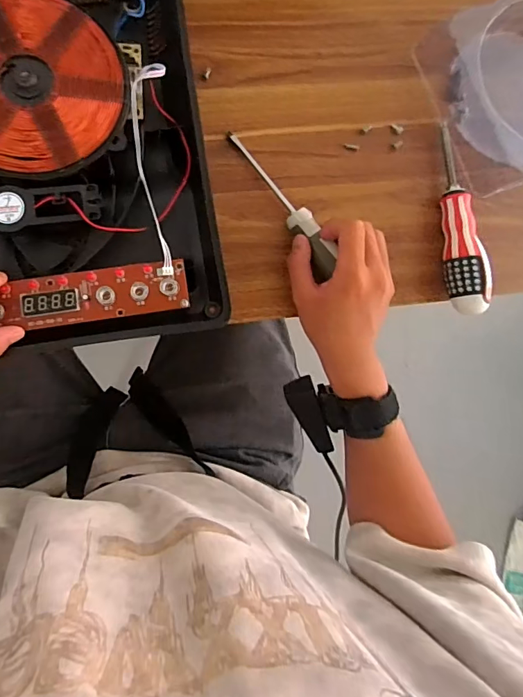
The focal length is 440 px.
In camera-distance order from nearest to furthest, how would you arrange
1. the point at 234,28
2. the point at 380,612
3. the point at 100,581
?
the point at 100,581 → the point at 380,612 → the point at 234,28

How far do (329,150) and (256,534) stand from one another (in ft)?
1.13

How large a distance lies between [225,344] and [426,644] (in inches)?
13.20

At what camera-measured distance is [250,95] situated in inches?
15.33

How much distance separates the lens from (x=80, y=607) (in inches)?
10.16

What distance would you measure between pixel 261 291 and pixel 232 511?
19.2cm

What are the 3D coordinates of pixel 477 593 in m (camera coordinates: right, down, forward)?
(0.150, 0.170, 0.380)

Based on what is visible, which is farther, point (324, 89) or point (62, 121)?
point (324, 89)

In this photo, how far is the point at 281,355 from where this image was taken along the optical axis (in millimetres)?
585

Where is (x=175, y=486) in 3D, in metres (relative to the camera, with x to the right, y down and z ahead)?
(-0.084, 0.120, 0.418)

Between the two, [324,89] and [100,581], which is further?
[324,89]

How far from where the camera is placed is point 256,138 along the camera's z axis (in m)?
0.39

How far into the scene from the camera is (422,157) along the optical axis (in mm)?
437

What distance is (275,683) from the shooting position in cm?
23.7

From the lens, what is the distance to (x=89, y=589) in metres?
0.28

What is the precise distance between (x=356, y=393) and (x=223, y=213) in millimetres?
197

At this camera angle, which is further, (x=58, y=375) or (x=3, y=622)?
(x=58, y=375)

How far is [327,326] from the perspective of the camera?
388 millimetres

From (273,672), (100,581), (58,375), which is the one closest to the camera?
(273,672)

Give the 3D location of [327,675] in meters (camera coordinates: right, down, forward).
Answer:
(0.027, 0.154, 0.248)

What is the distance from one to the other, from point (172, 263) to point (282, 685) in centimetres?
25.8

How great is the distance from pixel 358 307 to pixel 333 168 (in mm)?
143

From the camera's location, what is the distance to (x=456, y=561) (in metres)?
0.40
